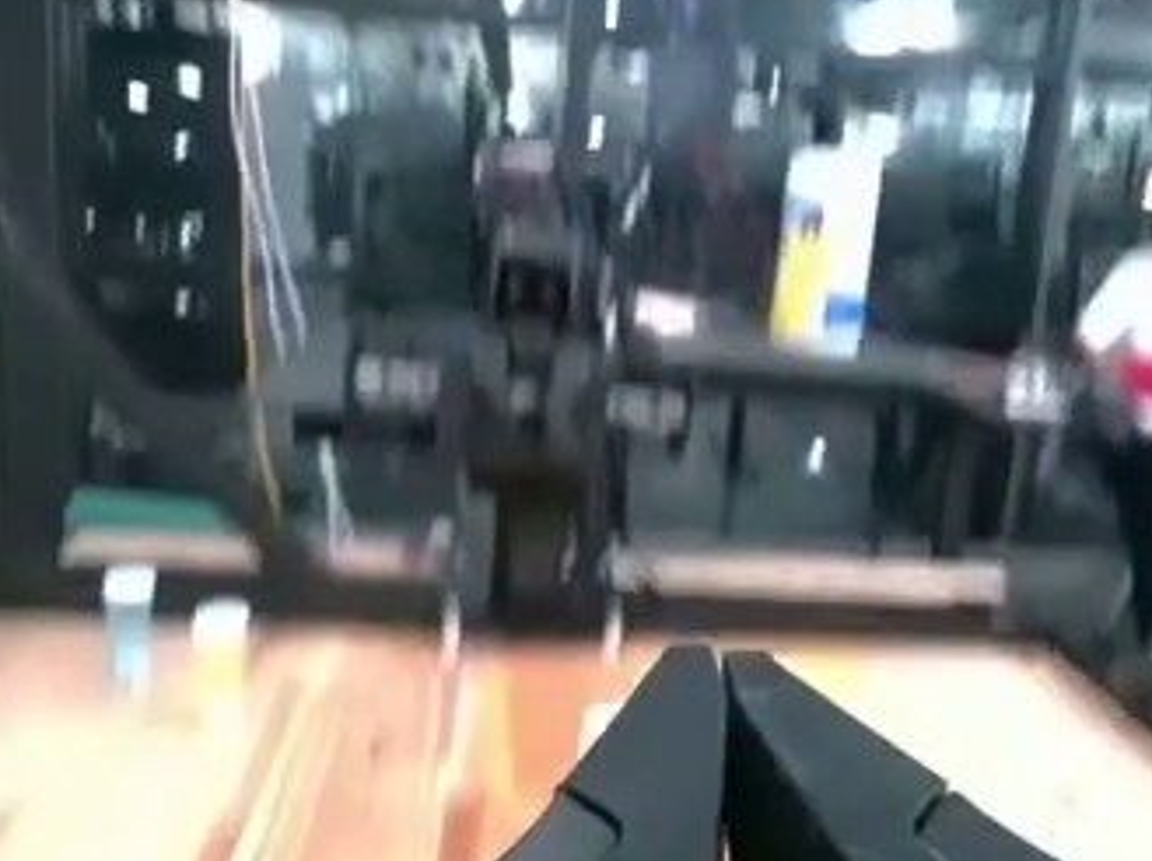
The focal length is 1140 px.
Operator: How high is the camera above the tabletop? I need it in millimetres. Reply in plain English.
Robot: The camera is at 288 mm.
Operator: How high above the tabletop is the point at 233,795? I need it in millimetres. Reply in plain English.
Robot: It's 0 mm up.
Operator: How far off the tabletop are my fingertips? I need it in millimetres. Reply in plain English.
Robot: I'd estimate 243 mm.
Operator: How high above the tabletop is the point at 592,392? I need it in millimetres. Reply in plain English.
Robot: It's 185 mm up.
